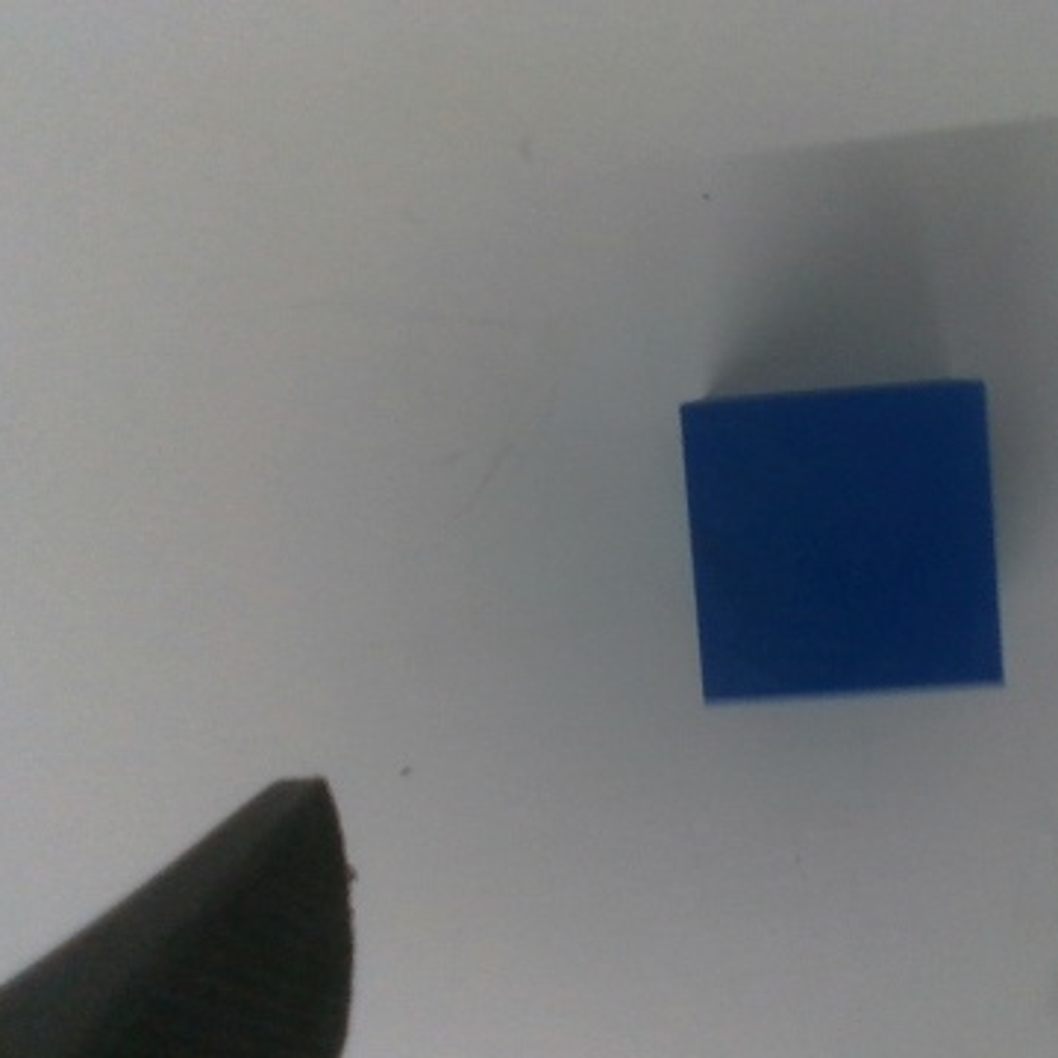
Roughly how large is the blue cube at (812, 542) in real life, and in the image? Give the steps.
Physical span ≈ 4.5 cm
Edges: (691, 551), (993, 531)
Span in the image = √((993 − 691)² + (551 − 531)²) = 303 px
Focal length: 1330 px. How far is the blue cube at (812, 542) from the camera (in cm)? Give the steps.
Distance = focal length × physical span / span in the image = 1330 × 4.5 / 303 = 19.8 cm
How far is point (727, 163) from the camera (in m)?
0.247
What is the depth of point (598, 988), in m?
0.259
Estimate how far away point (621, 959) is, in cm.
25.8
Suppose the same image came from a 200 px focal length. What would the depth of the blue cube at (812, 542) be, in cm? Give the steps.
Distance = focal length × physical span / span in the image = 200 × 4.5 / 303 = 3.0 cm
